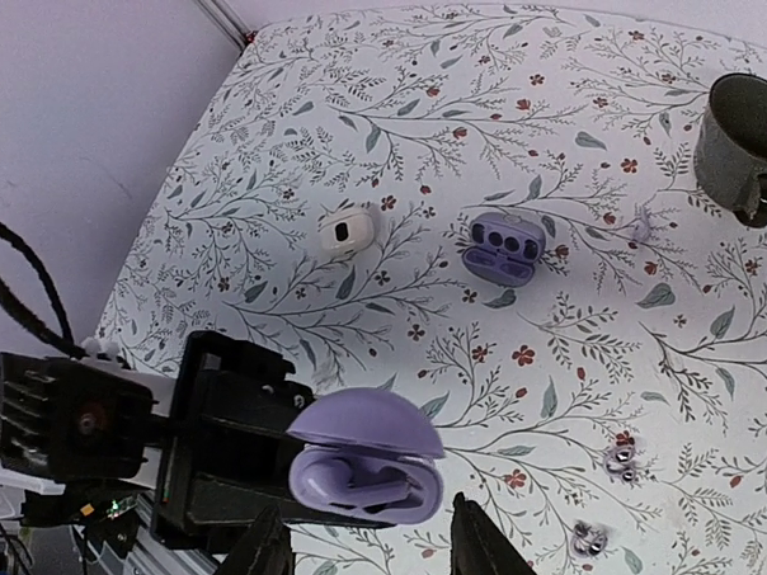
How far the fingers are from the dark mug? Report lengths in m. 0.359 metres.
